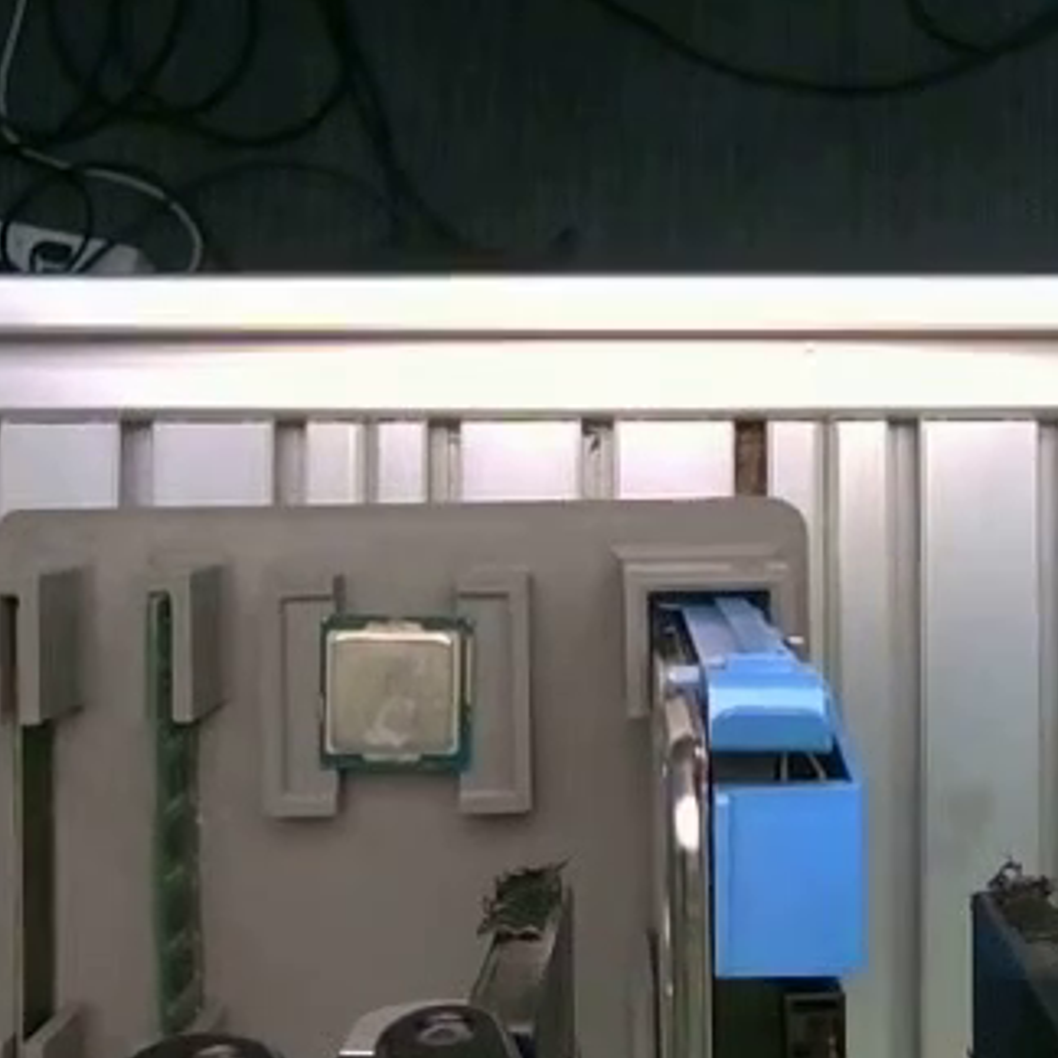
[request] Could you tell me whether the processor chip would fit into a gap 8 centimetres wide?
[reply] yes
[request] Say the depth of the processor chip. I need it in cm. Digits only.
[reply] 31.1
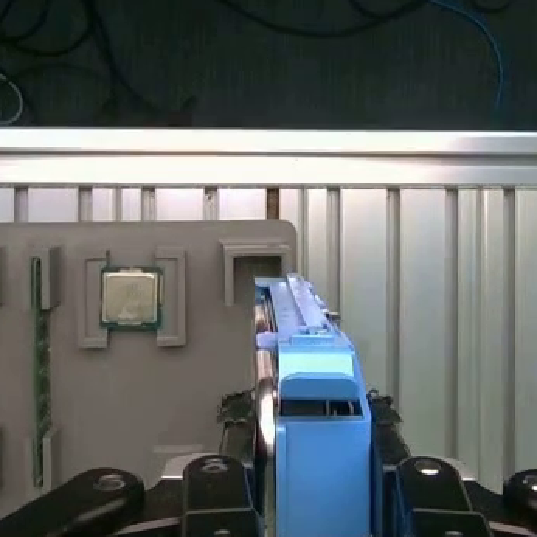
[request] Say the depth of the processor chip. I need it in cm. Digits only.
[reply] 36.9
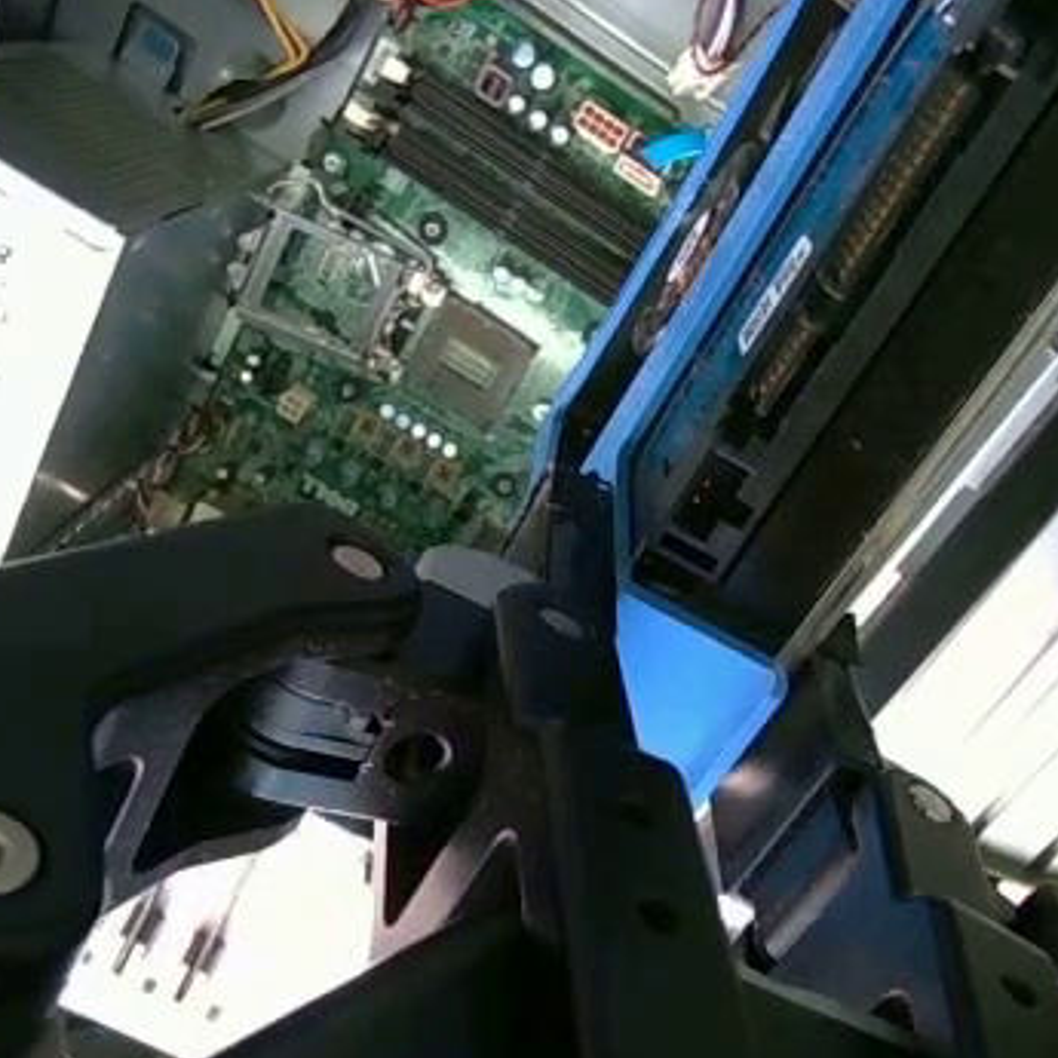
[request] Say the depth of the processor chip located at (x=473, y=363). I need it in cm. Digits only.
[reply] 48.7
